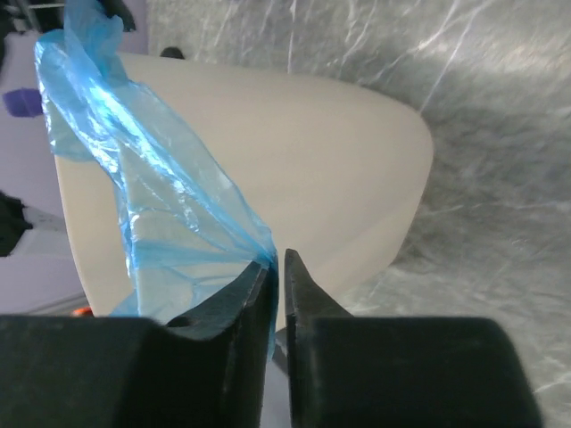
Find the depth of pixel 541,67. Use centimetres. Approx. 24.2 centimetres.
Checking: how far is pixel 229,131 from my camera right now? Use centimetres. Approx. 17.8 centimetres.
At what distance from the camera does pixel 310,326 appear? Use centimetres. Approx. 3.3 centimetres.
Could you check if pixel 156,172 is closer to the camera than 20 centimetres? Yes.
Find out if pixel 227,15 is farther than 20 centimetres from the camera Yes.
